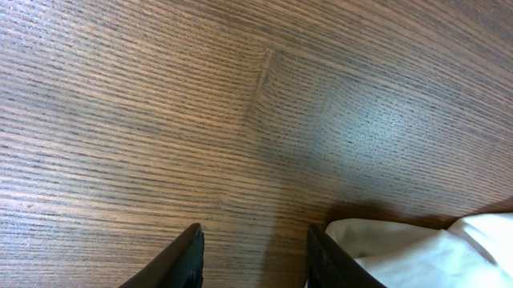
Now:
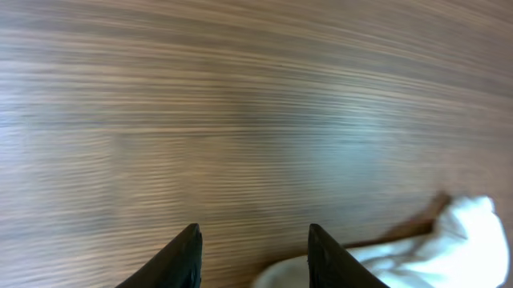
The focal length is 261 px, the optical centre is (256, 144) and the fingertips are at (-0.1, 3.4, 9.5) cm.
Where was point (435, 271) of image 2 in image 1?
out of view
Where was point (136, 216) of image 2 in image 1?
[264, 146]
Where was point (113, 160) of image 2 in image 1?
[264, 77]
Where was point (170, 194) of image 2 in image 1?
[302, 134]
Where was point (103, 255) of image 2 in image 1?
[221, 176]
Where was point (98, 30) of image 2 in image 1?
out of view
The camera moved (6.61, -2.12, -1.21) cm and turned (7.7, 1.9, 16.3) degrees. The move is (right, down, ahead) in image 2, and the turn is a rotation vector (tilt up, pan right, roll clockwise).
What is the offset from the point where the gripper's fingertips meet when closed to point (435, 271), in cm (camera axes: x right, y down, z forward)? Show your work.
In image 1: out of view, so can't triangulate
Depth ~ 20.5 cm
Right of the camera ~ 14.3 cm
Down from the camera ~ 10.1 cm
From the fingertips = (right, down, depth) - fingertips = (14.3, 10.1, 20.5) - (-0.1, 3.4, 9.5) = (14.4, 6.7, 11.0) cm
If I closed now, would that point be between the fingertips? no
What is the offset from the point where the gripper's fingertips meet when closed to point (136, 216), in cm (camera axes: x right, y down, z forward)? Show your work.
In image 1: (264, 146)
Lens distortion: small
With the camera's turn undone = (264, 146) rotated by (-7.7, -1.9, -16.3) degrees = (261, 180)
Shift in x = 261 - 136 = 125 px
Pixels from centre = 261 - 256 = 5 px
Depth = (focal length * move right - pixels from centre * move ahead) / shift = (261 * 6.61 - 5 * (-1.21)) / 125 = (1725.21 - (-6.05)) / 125 = 1731.26 / 125 = 13.9 cm
Right of the camera = (x - centre x) * depth / focal length = (136 - 256) * 13.9 / 261 = -6.4 cm
Down from the camera = (y - centre y) * depth / focal length = (216 - 144) * 13.9 / 261 = 3.8 cm
From the fingertips = (right, down, depth) - fingertips = (-6.4, 3.8, 13.9) - (-0.1, 3.4, 9.5) = (-6.3, 0.4, 4.4) cm
If I closed now, would that point be between the fingertips? no
